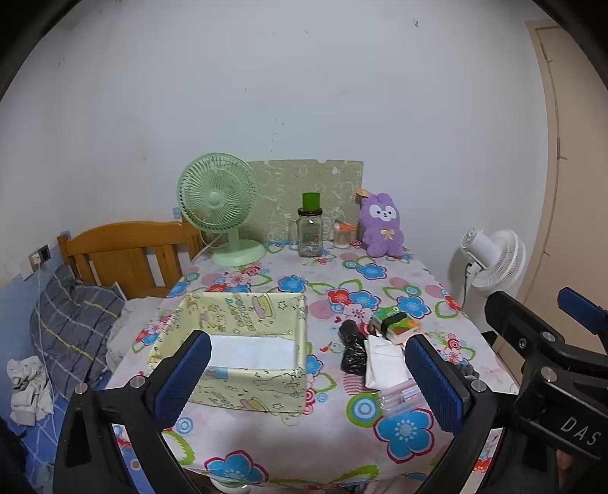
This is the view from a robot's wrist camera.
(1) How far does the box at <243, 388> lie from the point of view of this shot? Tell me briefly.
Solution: Its depth is about 23.7 cm.
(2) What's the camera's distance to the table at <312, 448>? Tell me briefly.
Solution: About 22.0 cm.
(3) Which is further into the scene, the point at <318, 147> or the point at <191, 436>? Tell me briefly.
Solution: The point at <318, 147>, I'd say.
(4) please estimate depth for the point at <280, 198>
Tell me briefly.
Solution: Approximately 76.0 cm.
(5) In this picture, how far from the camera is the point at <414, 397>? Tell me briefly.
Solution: 25.5 cm.
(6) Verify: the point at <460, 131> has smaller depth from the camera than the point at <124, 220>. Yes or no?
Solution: yes
